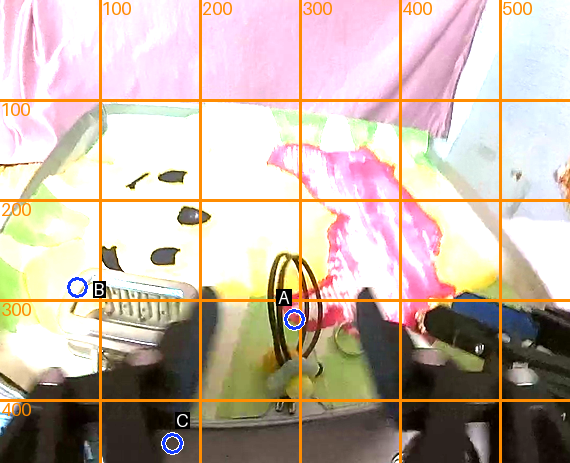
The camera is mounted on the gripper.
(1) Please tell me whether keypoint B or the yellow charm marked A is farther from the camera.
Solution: The yellow charm marked A.
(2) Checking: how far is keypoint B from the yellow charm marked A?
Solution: ~111 millimetres.
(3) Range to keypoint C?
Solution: ~111 millimetres.
